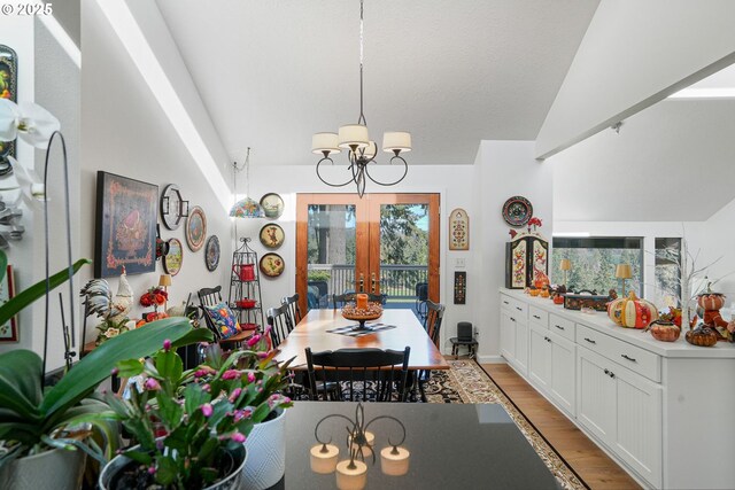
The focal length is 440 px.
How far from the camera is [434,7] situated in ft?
11.8

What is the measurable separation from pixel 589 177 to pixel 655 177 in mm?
701

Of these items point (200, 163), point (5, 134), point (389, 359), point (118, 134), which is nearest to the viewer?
point (5, 134)

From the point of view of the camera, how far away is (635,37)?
3.13 metres

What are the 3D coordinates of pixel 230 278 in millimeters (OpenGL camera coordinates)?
(-1811, -439, -5781)

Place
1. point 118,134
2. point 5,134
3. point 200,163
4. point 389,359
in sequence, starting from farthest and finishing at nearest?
point 200,163 > point 118,134 > point 389,359 > point 5,134

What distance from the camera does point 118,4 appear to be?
3092 millimetres

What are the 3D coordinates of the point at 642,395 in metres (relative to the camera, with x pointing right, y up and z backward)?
(1.55, -0.85, -2.47)

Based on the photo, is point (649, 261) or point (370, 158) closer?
point (370, 158)

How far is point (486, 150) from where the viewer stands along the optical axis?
5281 mm

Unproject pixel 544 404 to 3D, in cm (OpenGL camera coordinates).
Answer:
(159, -143, -392)

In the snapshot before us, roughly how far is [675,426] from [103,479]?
2633 mm

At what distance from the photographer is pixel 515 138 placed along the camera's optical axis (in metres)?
5.22

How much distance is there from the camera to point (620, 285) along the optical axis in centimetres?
638

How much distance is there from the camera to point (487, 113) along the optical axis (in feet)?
15.8

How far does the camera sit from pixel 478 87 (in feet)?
14.5

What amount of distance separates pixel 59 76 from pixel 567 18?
381 cm

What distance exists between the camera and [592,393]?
306cm

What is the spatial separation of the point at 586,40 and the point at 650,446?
10.7 feet

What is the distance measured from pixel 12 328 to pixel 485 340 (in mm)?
4766

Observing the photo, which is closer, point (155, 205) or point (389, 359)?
point (389, 359)

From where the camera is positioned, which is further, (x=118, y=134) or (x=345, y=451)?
(x=118, y=134)

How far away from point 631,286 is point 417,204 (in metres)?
3.43
